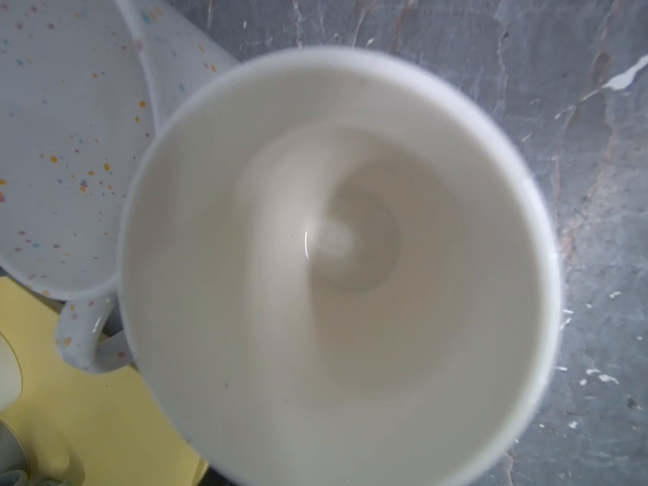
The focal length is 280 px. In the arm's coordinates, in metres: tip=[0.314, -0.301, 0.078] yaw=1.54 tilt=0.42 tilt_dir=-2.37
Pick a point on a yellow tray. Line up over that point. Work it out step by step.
Yellow tray: pixel (100, 439)
Spot straight below the gripper: (348, 331)
Gap right in the picture: about -0.216 m
Gap up in the picture: about -0.121 m
Picture right, in the arm's axes = (cos(yaw), sin(yaw)) = (cos(1.54), sin(1.54)) = (0.031, 1.000)
Picture up, in the arm's axes = (-sin(yaw), cos(yaw)) = (-1.000, 0.031)
Move = gap right * picture right + gap up * picture up = -0.216 * (0.031, 1.000) + (-0.121) * (-1.000, 0.031) = (0.114, -0.220) m
Target = tip + move = (0.314, -0.301) + (0.114, -0.220) = (0.428, -0.521) m
Length of the move = sqrt(0.114^2 + (-0.220)^2) = 0.248 m
Lined up already (within 0.02 m)? 0.248 >= 0.02, so no
